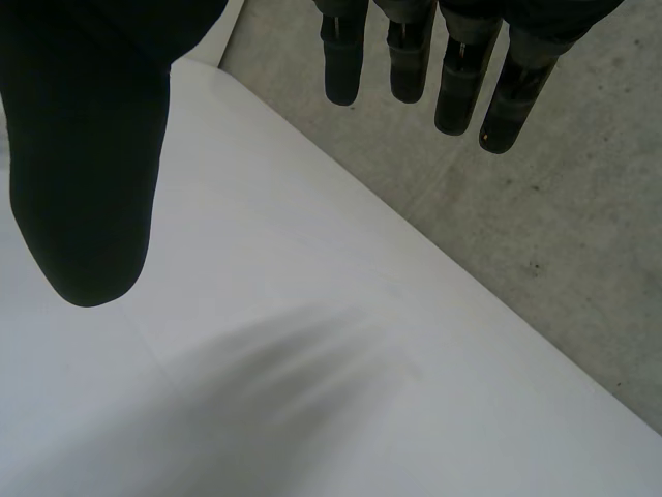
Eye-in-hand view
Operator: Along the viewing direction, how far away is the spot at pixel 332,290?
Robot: 16 inches
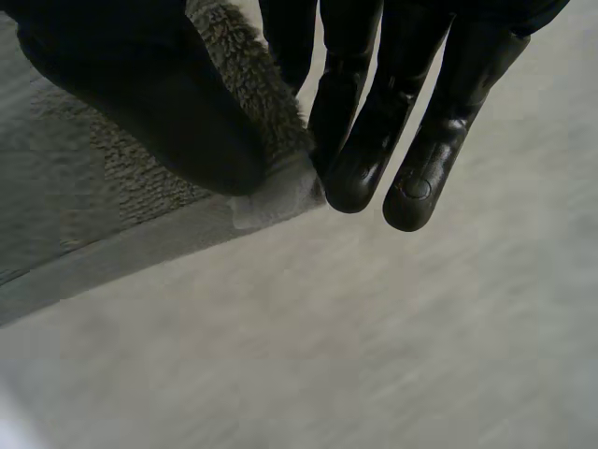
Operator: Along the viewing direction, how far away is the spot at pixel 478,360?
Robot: 23 inches
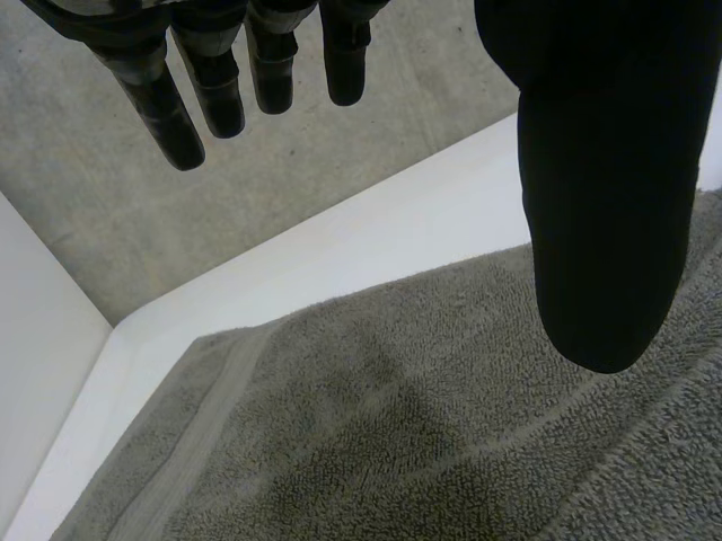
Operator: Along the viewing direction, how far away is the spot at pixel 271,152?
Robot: 25 inches
